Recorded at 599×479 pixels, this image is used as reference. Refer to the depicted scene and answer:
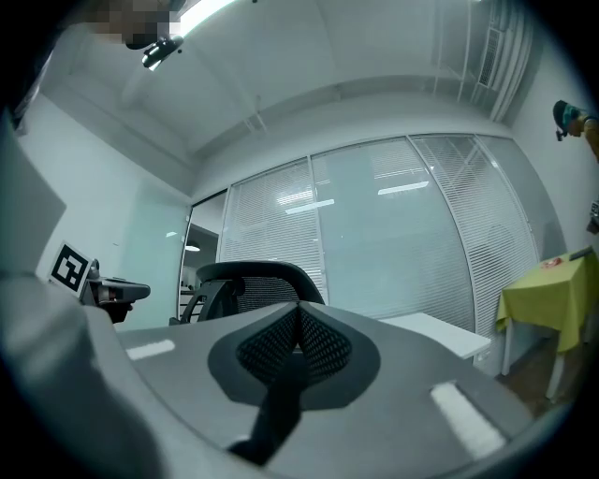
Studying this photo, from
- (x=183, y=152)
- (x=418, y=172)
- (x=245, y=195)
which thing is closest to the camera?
(x=418, y=172)

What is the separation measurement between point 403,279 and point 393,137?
1.30 meters

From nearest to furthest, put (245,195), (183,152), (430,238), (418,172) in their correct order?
(430,238) → (418,172) → (245,195) → (183,152)

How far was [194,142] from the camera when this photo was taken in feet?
5.96

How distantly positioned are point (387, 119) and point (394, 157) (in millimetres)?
625

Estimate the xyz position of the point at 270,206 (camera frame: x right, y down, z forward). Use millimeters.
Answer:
(-286, -289, 1339)

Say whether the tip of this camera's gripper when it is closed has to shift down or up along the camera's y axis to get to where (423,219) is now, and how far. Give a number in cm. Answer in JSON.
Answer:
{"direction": "up", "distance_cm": 17.3}

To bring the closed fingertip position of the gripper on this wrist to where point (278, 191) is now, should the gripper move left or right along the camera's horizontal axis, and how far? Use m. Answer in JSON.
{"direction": "left", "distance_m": 0.202}

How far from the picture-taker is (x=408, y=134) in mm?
1009

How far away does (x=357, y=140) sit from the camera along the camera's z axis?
1.18 m

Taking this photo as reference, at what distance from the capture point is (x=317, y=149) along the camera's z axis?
1319 mm

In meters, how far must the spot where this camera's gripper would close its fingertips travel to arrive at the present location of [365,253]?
0.94

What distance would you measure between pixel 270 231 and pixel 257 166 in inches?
34.96

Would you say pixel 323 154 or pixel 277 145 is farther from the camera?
pixel 277 145

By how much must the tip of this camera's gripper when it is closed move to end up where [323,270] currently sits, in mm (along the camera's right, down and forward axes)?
(179, 199, 886)

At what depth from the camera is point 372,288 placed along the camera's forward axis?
849 millimetres

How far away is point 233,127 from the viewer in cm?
176.2

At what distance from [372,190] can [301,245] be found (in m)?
0.72

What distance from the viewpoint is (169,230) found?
5.122ft

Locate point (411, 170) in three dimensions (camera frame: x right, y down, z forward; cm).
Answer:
(93.8, -54.8, 94.0)

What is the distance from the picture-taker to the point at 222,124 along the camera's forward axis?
165.6 cm

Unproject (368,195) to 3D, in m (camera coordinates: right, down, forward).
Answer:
(0.541, -0.315, 1.026)

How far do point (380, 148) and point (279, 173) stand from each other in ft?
3.41

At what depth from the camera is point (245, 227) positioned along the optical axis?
1374mm

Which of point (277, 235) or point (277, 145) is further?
point (277, 145)

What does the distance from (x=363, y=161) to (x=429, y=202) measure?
649mm

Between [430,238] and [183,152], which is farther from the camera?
[183,152]
